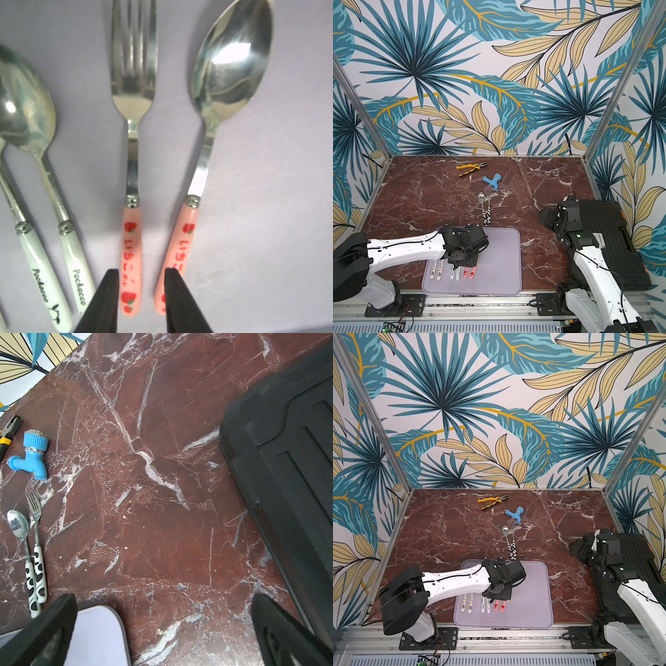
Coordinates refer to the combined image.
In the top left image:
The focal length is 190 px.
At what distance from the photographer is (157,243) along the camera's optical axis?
13.2 cm

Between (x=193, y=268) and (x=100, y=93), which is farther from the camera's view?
(x=193, y=268)

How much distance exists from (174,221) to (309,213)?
0.306ft

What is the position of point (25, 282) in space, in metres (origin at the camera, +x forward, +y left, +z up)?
(0.122, 0.098, -0.076)

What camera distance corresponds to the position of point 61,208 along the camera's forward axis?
11.0 centimetres

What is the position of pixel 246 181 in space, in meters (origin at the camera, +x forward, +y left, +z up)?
(0.129, -0.050, -0.009)

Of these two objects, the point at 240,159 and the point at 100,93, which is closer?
the point at 100,93

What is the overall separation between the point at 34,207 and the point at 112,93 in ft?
0.263

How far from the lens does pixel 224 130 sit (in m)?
0.117

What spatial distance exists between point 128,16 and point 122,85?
2.9 cm

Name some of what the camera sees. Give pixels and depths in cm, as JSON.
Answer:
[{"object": "pink fork", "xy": [132, 145], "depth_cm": 10.7}, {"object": "pink spoon", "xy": [206, 157], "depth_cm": 12.0}]

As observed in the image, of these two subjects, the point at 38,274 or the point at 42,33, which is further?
the point at 38,274

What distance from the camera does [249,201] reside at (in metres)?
0.134

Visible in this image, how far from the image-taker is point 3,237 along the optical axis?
0.360 feet

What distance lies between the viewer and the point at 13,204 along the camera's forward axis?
0.103 m

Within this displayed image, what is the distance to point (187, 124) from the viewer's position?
0.366 ft

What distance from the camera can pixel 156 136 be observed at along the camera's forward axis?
4.34 inches

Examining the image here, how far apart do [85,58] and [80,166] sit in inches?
2.12
